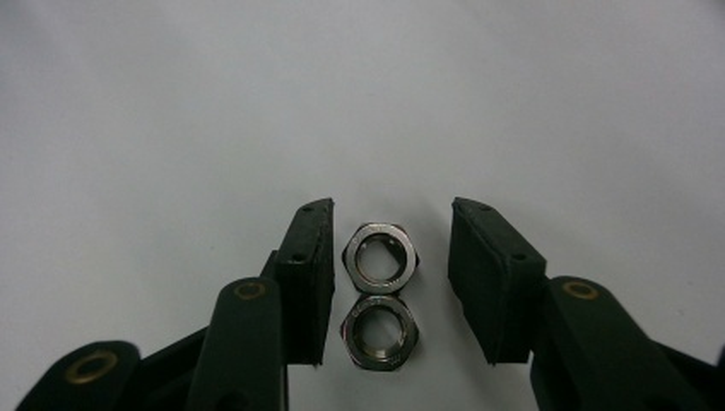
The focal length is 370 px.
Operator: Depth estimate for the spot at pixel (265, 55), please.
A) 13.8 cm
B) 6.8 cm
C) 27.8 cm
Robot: A
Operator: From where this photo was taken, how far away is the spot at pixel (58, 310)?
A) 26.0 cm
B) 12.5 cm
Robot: B
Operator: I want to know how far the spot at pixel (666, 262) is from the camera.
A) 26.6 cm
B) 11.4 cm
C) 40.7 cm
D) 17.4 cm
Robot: B
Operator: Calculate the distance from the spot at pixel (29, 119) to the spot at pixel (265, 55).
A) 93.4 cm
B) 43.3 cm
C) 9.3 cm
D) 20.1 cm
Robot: C
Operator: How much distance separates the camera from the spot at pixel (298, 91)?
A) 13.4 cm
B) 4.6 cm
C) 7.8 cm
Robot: A
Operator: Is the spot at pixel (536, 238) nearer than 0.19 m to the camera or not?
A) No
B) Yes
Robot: B
